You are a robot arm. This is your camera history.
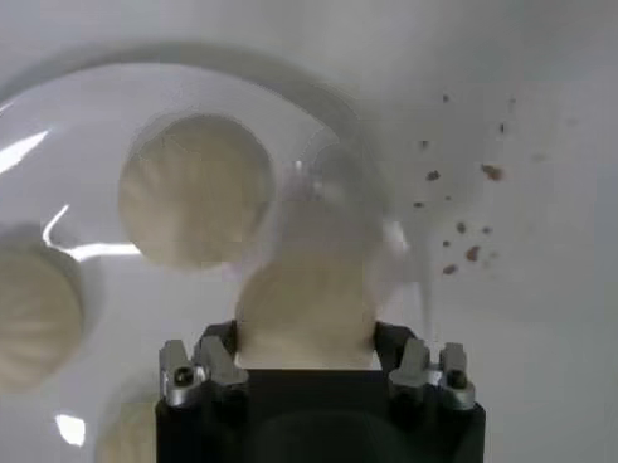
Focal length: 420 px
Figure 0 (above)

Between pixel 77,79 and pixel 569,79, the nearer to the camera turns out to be pixel 77,79.
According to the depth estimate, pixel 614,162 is 0.297 m from the camera.
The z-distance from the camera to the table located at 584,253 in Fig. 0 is 0.300 m.
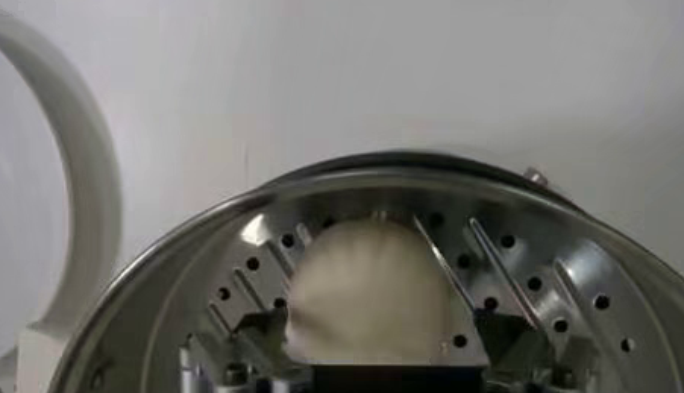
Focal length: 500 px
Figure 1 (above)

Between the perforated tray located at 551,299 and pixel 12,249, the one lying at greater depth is pixel 12,249.
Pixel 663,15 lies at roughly 0.348 m from the camera.
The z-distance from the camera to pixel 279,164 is 0.401 m.
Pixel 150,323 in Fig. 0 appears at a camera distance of 0.259 m.
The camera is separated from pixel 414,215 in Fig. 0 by 0.280 m.
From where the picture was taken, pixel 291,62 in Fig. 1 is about 0.389 m away.
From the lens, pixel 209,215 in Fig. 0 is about 0.232 m away.
